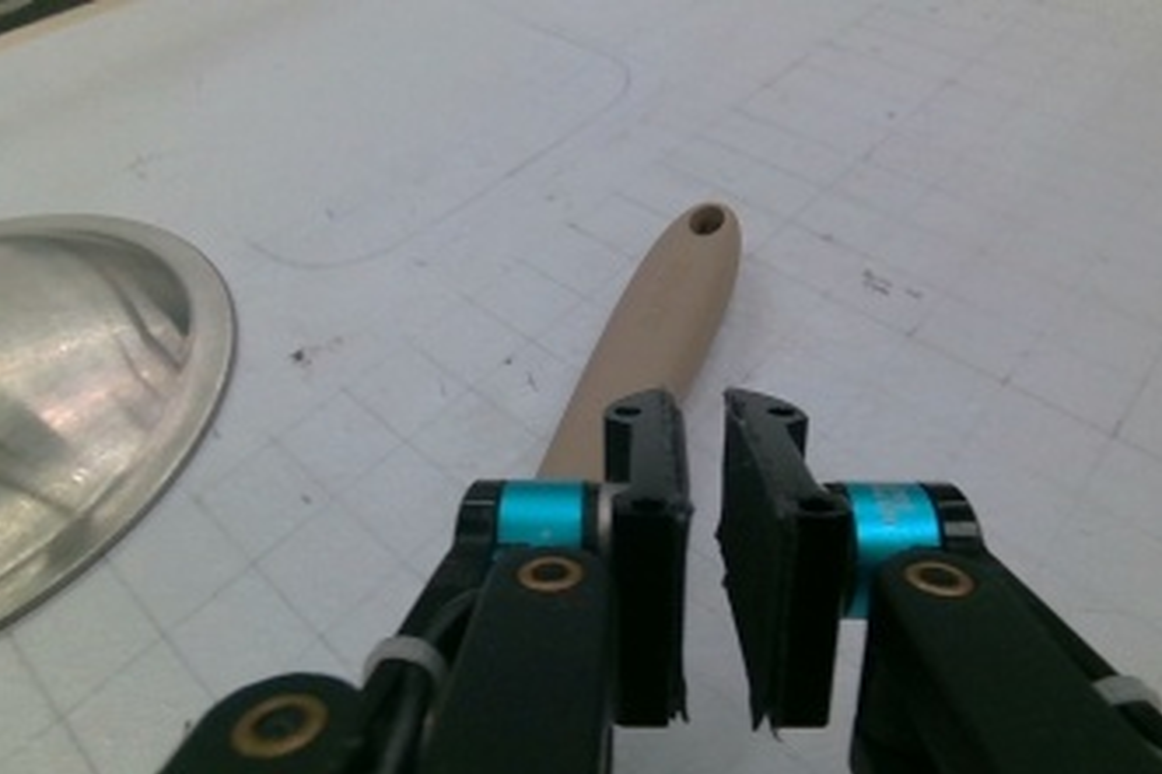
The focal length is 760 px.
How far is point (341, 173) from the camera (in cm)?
23.7
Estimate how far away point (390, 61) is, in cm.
28.2
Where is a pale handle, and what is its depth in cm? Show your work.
Position in the image: (656, 337)
Edge pixels: (605, 327), (696, 372)
Span in the image = sqrt((696 - 605)^2 + (372 - 327)^2) = 102 px
True span: about 2.3 cm
Depth = focal length * true span / span in the image = 760 * 2.3 / 102 = 17.1 cm
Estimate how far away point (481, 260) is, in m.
0.207
